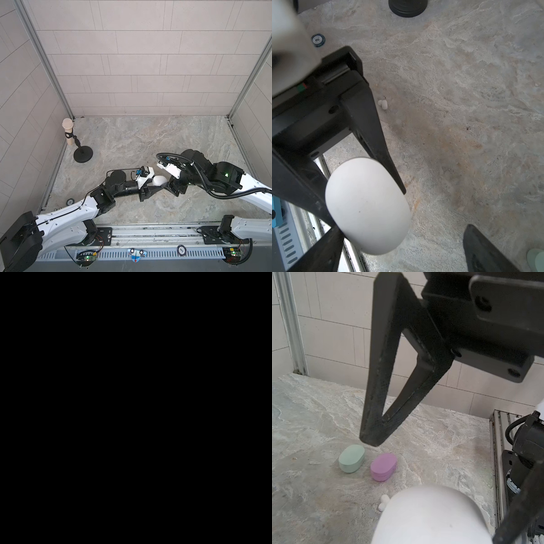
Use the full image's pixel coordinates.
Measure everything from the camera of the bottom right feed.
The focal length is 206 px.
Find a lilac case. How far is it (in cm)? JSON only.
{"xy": [383, 466], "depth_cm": 39.6}
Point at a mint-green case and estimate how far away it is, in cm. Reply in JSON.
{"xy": [352, 458], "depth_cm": 40.8}
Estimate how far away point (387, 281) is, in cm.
10.0
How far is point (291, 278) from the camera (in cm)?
63.3
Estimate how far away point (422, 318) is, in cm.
11.5
